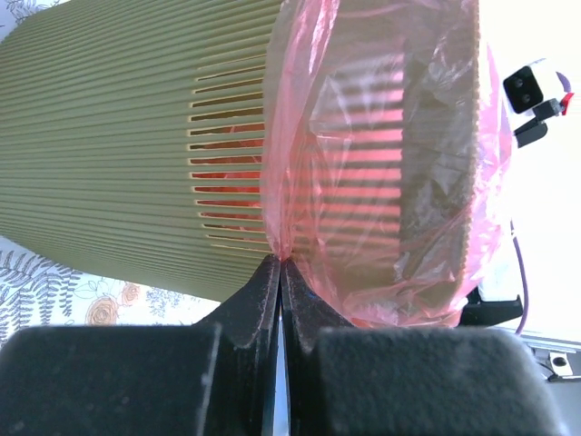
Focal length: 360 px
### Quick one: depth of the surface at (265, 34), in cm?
roughly 13.0 cm

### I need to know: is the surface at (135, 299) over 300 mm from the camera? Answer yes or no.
yes

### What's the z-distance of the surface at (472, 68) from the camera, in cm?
roughly 10.0 cm

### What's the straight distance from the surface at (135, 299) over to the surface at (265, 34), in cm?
roughly 34.1 cm

